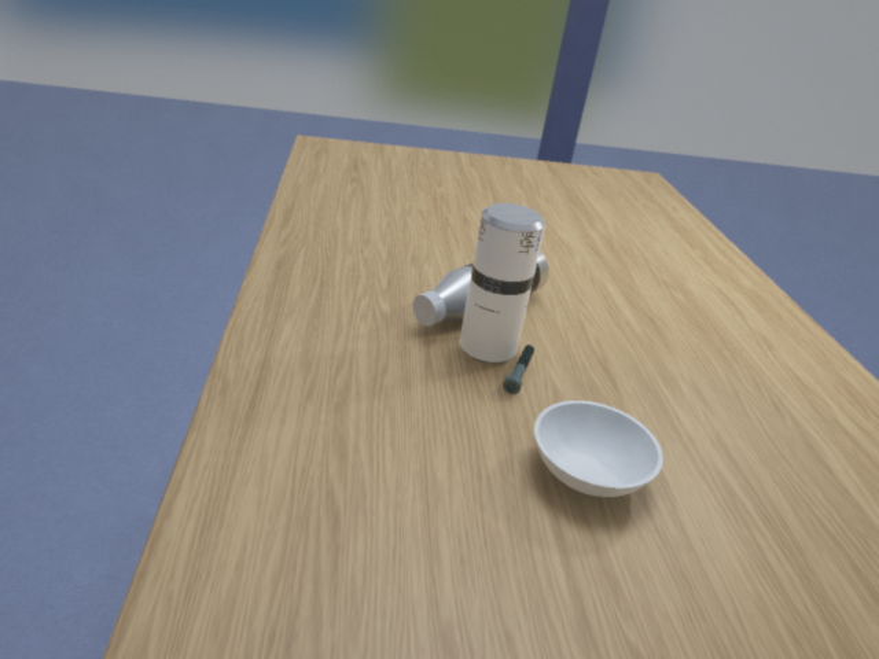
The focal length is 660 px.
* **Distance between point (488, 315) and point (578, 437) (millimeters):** 127 mm
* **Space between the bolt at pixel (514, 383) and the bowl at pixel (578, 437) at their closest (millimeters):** 51 mm
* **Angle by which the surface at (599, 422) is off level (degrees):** 60°
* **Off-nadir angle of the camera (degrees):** 59°
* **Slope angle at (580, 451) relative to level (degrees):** 2°
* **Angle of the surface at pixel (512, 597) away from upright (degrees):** 90°
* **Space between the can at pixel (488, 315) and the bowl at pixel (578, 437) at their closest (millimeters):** 91 mm
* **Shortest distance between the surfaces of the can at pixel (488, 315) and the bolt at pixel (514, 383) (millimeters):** 5 mm
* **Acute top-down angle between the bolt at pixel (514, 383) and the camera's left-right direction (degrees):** 70°
